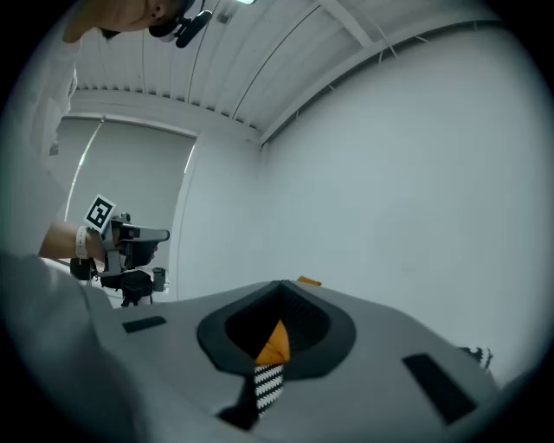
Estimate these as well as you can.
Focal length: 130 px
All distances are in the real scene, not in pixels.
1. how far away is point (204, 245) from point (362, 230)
about 1.57 meters
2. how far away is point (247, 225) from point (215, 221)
about 0.42 meters
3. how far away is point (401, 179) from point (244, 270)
about 1.79 meters
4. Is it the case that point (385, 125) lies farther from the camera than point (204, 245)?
no
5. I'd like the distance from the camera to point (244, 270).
about 1.62 meters
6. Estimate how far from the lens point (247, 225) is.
about 1.74 meters
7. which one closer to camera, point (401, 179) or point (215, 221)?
point (401, 179)
